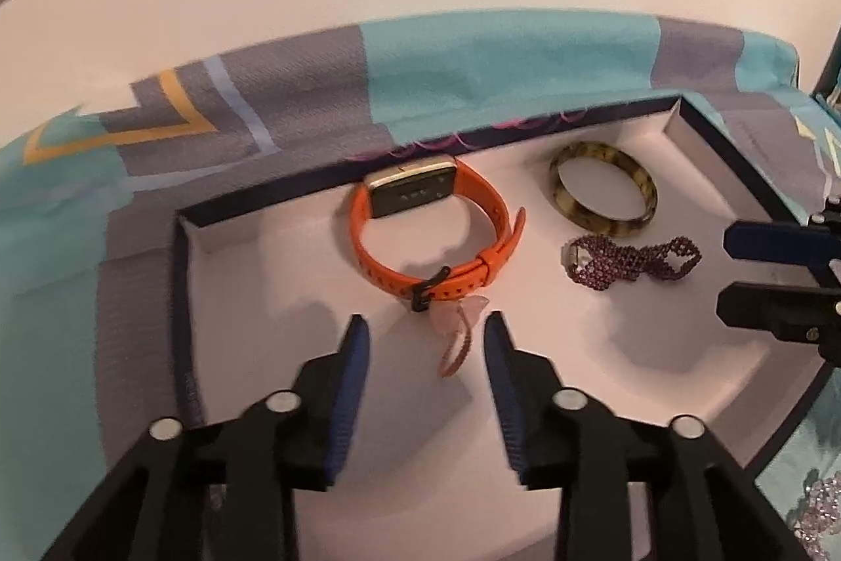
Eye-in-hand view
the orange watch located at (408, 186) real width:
66 mm
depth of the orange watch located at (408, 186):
172 mm
